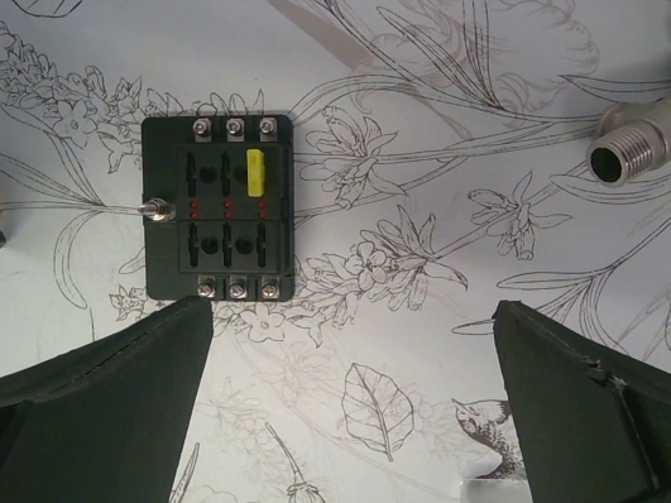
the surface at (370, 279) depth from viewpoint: 23.1 centimeters
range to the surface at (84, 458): 8.4 centimeters
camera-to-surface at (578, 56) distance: 21.2 centimeters
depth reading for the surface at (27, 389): 8.0 centimeters
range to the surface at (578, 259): 21.9 centimeters
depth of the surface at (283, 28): 22.6 centimeters
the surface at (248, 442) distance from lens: 24.6 centimeters
